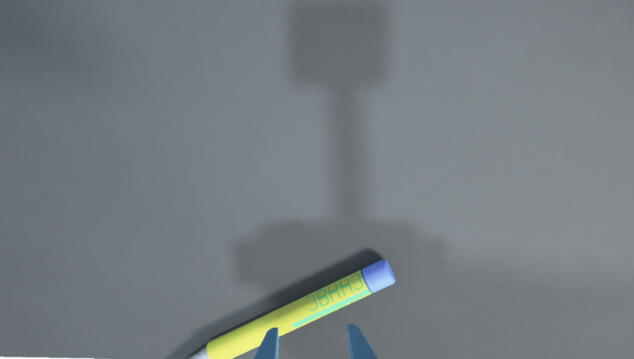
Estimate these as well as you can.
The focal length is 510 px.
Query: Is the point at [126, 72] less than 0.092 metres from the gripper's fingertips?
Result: No
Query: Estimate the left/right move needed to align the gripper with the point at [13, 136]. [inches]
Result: Left 5.6 inches
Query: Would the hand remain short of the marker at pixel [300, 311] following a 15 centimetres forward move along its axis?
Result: No
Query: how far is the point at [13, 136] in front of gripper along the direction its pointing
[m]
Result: 0.125 metres
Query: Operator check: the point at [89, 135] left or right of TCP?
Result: Left
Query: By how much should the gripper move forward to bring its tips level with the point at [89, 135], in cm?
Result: 12.1 centimetres
